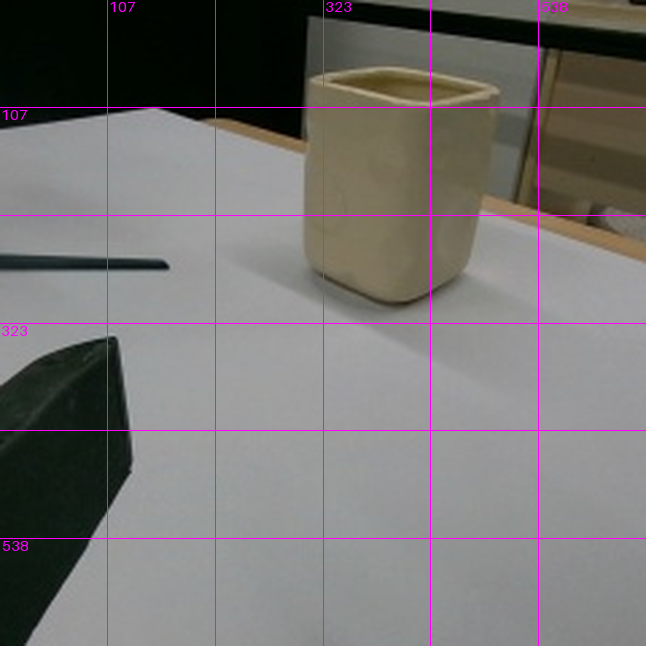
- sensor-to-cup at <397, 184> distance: 0.275 metres
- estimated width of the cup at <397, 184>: 0.095 metres
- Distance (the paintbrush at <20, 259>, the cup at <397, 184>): 0.217 metres
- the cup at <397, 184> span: 0.135 metres
